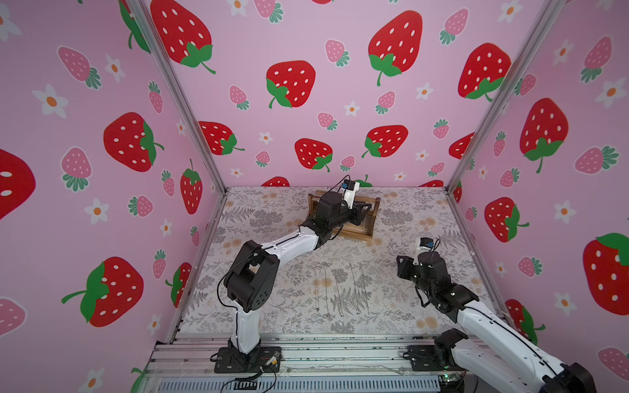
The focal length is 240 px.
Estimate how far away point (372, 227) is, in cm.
107.3
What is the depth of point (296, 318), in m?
0.838
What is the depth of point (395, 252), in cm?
100.2
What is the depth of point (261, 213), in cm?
114.2
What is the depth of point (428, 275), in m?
0.646
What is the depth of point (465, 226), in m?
1.149
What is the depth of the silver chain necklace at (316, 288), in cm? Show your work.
Physical size ≈ 16.4 cm
Edges: (316, 267), (316, 310)
Size in pixels = 310 - 267 = 43 px
Depth = focal length × physical size / size in pixels = 240 × 16.4 / 43 = 91.5 cm
